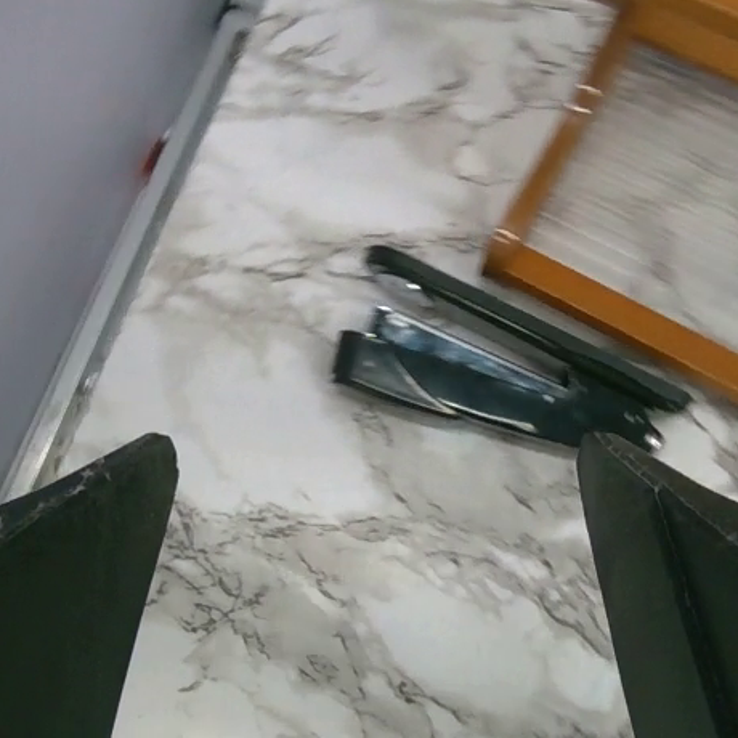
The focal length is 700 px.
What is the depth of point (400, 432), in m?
0.32
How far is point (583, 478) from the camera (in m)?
0.15
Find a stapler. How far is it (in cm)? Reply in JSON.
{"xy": [405, 361], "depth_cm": 30.4}
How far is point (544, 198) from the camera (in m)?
0.36
